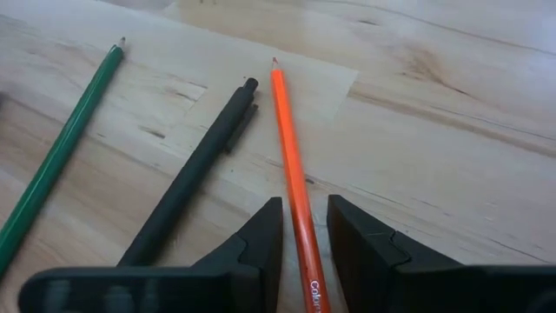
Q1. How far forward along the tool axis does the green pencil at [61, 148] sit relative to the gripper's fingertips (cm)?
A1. 3.1

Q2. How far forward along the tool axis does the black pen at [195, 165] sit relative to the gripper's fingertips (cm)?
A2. 1.6

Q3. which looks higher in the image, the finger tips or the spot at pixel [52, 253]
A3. the finger tips

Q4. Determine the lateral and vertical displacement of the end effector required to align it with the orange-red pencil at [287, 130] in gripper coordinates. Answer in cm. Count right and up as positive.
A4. -0.7, 2.1

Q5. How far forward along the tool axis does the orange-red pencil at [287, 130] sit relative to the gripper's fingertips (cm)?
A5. 3.1

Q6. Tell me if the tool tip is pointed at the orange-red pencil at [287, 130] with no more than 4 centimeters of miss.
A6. yep

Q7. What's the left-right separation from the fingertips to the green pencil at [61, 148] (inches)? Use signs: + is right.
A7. -4.5

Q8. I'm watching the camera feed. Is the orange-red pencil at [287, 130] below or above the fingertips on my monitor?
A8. above

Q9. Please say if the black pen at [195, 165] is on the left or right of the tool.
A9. left

